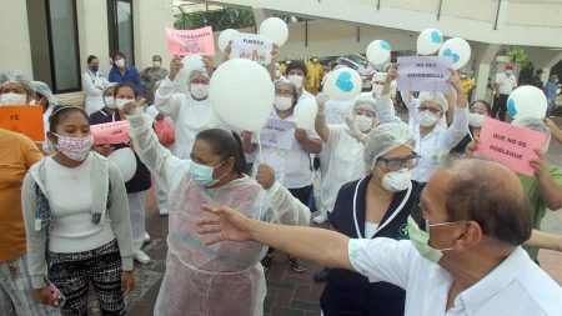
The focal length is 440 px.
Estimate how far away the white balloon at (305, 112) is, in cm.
387.0
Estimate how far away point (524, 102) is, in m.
3.674
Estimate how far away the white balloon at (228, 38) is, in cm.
548.2
